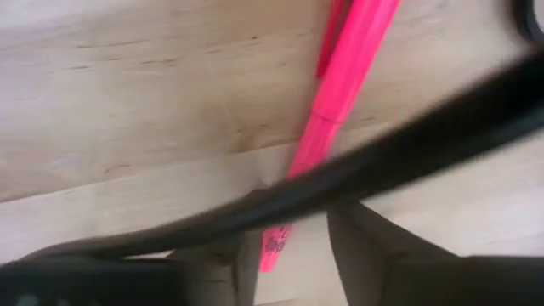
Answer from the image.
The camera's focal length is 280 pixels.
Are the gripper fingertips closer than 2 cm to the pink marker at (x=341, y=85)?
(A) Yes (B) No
B

